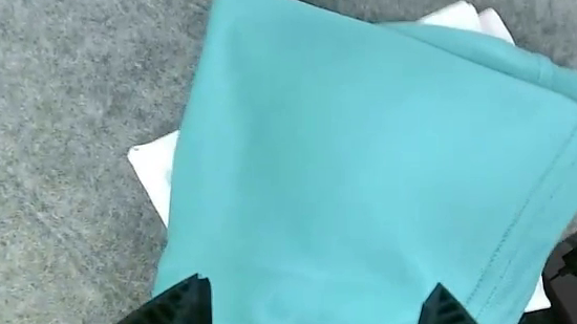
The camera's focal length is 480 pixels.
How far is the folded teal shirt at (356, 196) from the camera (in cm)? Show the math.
Actual span ≈ 16.3 cm
Endpoints: (175, 156), (556, 242)
Span in pixels = sqrt((556 - 175)^2 + (242 - 156)^2) = 391 px
Depth = focal length * actual span / span in pixels = 480 * 16.3 / 391 = 20.0 cm
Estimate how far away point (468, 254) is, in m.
0.206
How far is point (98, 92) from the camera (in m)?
0.222
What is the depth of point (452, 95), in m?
0.191
